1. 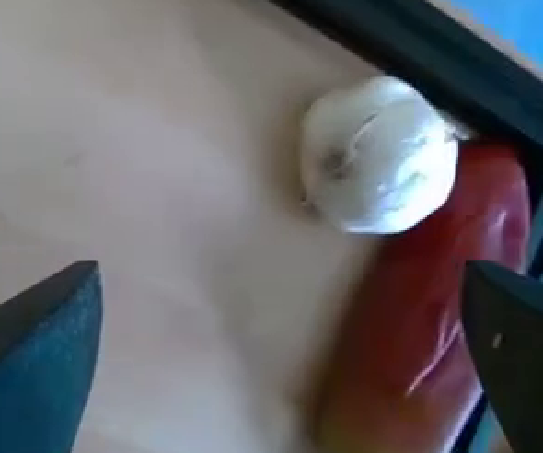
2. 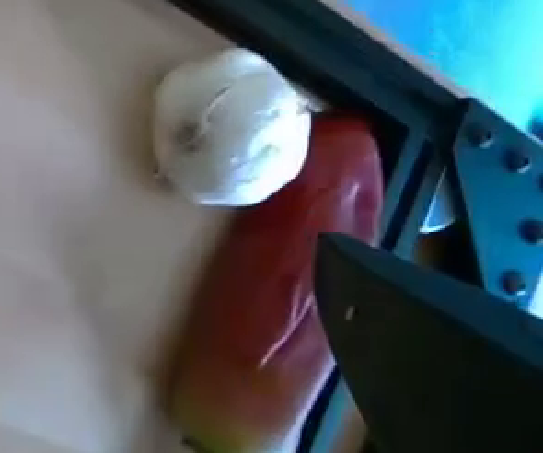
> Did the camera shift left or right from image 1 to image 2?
right
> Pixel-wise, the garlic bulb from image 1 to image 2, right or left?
left
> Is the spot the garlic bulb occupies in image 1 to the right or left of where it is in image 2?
right
